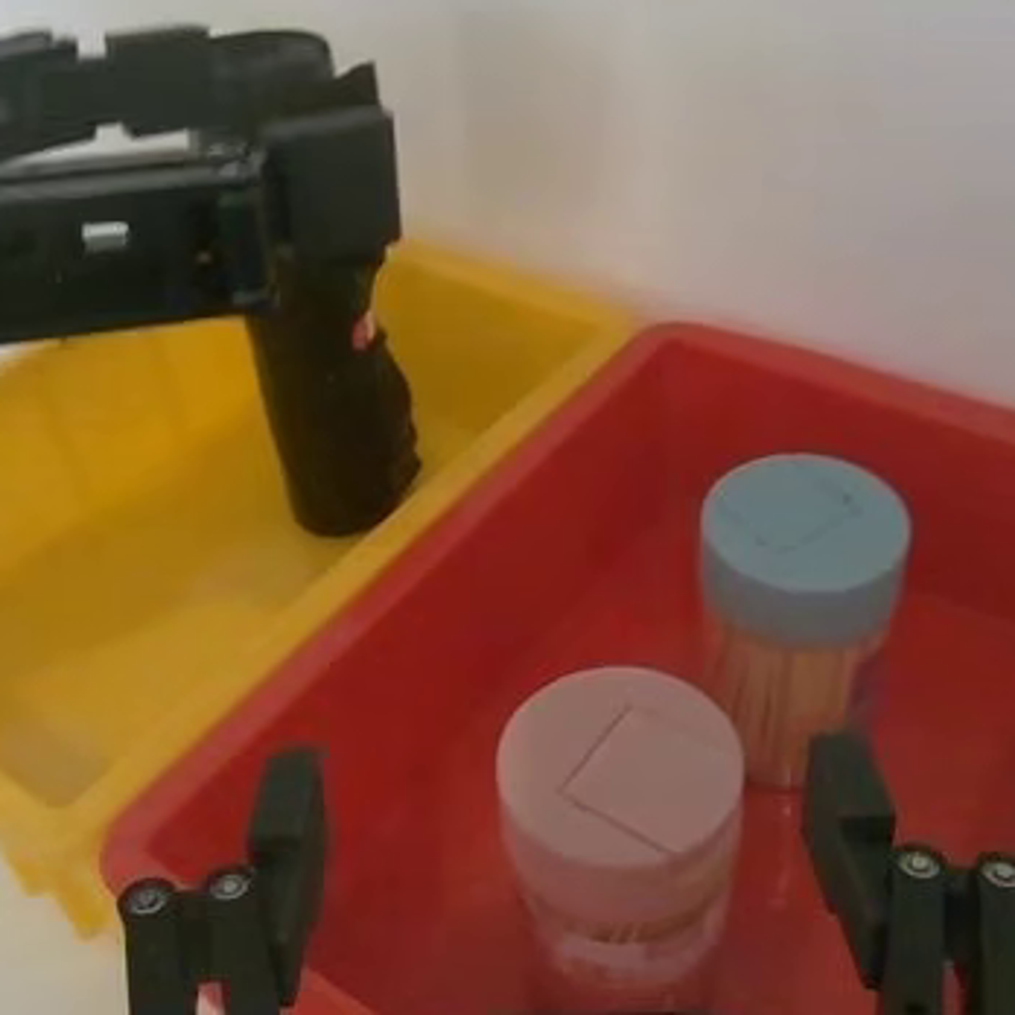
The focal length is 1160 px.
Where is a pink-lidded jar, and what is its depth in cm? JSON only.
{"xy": [622, 774], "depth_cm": 22.8}
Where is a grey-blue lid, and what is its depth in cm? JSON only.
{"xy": [803, 543], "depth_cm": 27.3}
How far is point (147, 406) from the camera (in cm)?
43.2
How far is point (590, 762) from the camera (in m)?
0.230
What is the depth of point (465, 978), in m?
0.284
